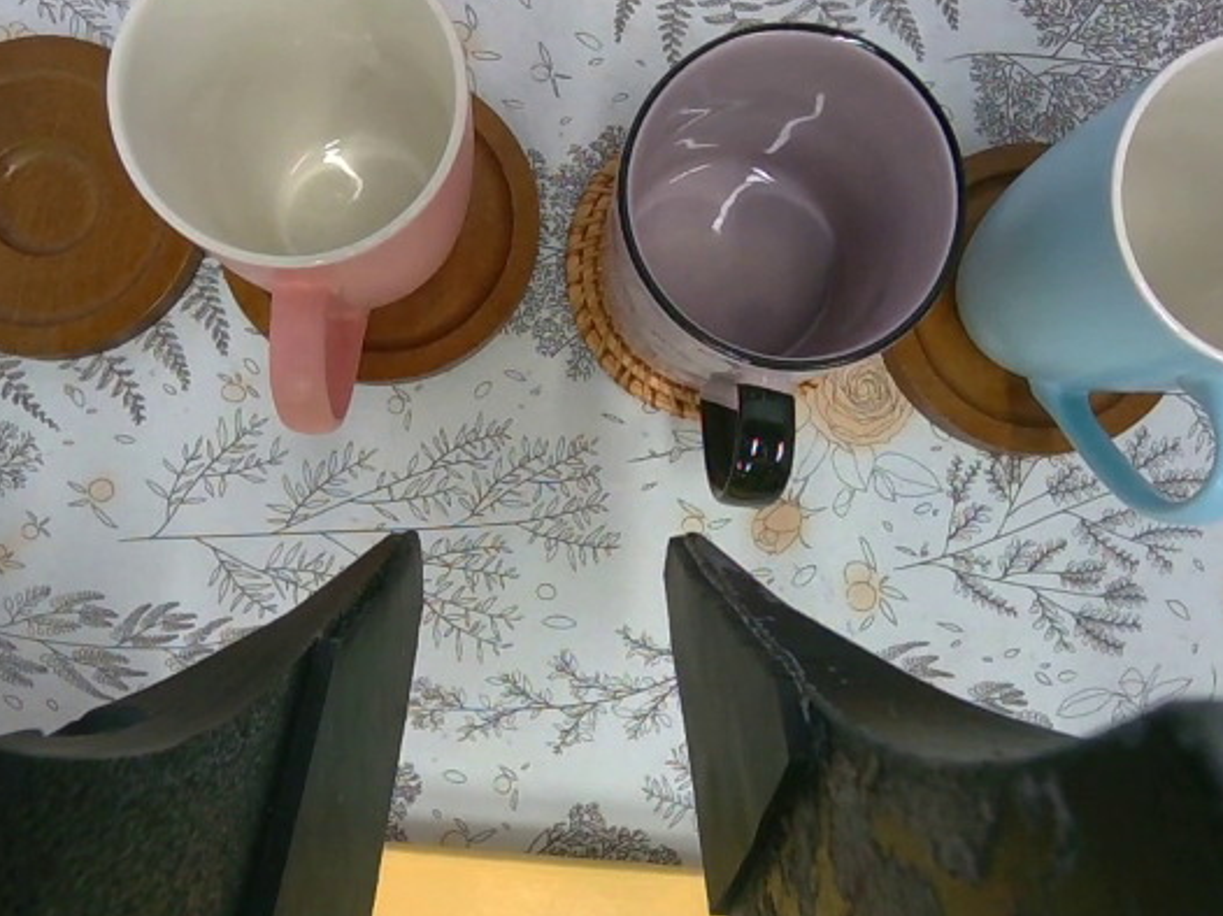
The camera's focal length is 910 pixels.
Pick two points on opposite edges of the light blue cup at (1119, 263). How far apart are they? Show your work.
True size ~ 10.6 cm
Edge pixels: (1119, 101), (1119, 496)
Size in the image = 496 - 101 = 395 px
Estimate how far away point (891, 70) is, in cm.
23.0
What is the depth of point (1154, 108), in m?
0.232
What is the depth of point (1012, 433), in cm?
31.0
